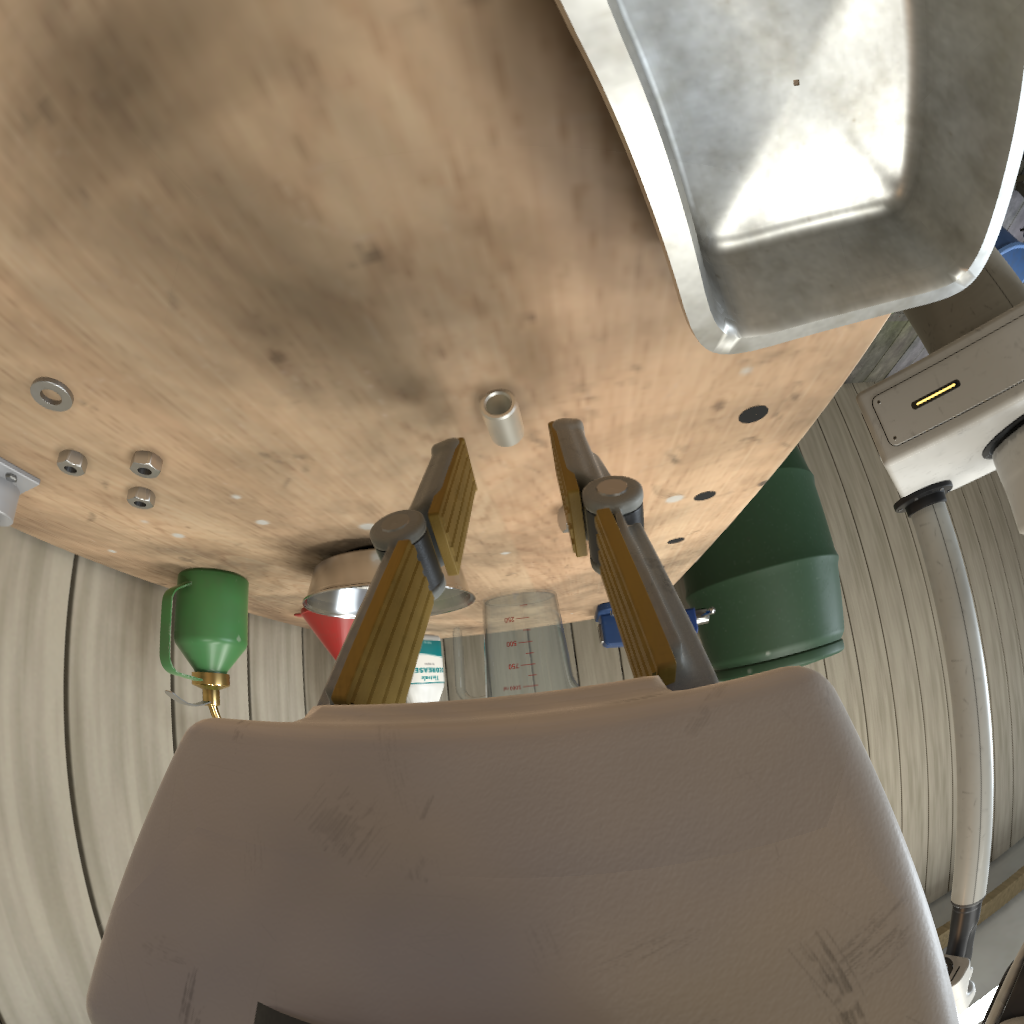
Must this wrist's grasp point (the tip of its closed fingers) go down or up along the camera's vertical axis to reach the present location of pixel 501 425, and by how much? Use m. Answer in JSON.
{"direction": "up", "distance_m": 0.023}

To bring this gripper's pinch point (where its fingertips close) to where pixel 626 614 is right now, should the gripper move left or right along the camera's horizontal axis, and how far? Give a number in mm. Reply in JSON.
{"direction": "right", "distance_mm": 25}

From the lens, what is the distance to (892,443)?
317mm

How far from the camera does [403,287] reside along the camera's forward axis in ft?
0.44

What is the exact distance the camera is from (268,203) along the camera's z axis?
95 mm

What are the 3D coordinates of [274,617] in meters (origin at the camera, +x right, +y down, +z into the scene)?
(-0.354, 0.157, 0.620)

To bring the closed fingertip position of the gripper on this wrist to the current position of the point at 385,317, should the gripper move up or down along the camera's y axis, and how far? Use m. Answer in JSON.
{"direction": "up", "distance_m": 0.053}

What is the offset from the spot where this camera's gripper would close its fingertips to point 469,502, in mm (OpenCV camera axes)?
(-16, 10, 3)

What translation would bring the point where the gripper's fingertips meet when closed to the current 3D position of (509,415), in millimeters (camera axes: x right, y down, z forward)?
(-1, -26, 16)

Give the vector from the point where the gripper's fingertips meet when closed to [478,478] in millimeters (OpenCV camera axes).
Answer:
(-19, -7, 101)

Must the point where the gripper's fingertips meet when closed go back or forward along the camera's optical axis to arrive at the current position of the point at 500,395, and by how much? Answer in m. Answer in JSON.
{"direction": "forward", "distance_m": 0.022}

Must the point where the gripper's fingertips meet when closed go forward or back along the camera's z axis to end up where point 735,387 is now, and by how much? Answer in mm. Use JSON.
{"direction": "forward", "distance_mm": 34}

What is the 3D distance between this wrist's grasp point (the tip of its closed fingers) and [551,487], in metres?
0.13

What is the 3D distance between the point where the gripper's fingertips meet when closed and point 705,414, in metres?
0.12

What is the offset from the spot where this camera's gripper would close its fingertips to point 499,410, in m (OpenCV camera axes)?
(-0.005, -0.032, 0.033)

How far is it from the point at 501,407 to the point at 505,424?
14 millimetres

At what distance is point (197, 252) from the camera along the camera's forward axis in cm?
10.2

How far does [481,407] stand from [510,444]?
0.03 m

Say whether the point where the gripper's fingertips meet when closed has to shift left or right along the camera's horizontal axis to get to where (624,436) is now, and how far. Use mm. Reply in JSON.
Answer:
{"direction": "right", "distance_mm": 61}
